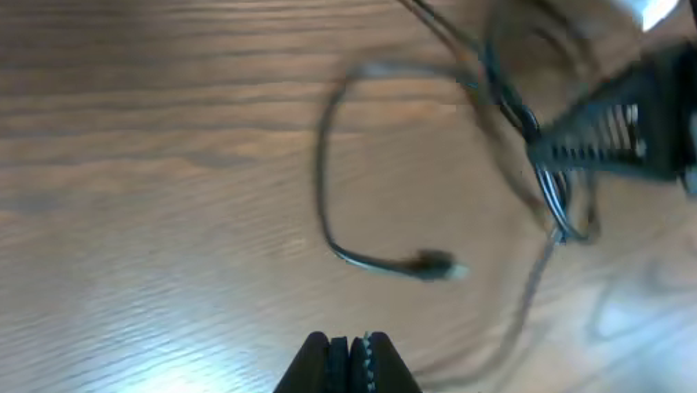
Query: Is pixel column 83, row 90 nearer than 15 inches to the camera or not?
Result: yes
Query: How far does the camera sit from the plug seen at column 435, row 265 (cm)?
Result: Relative to the camera, the plug seen at column 435, row 265 sits at a depth of 31.3 centimeters.
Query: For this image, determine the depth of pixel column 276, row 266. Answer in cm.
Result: The depth of pixel column 276, row 266 is 26.2 centimeters.
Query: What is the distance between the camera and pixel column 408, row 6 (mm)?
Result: Pixel column 408, row 6 lies at roughly 316 millimeters from the camera.
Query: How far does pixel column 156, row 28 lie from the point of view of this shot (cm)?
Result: Pixel column 156, row 28 sits 24.1 centimeters from the camera.
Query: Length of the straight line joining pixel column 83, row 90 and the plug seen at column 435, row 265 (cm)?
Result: A straight line from pixel column 83, row 90 to the plug seen at column 435, row 265 would be 23.7 centimeters long.
